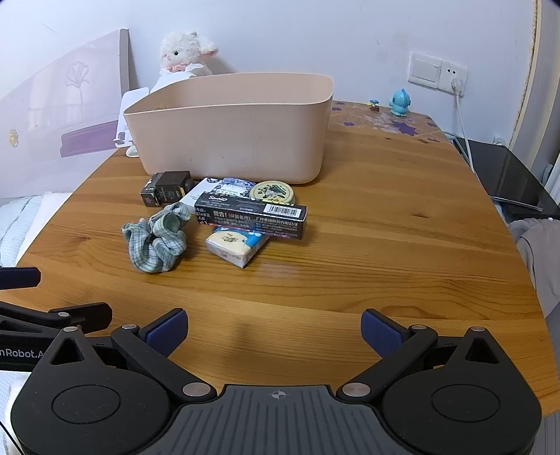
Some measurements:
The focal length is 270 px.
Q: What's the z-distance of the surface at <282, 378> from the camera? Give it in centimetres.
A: 18.3 centimetres
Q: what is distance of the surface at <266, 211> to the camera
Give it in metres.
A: 0.257 metres
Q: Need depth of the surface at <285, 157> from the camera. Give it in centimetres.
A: 32.4 centimetres
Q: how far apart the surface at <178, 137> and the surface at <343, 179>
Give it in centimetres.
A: 23.2 centimetres
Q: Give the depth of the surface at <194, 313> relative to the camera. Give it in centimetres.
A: 22.6 centimetres
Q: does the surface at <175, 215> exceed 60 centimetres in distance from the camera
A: No
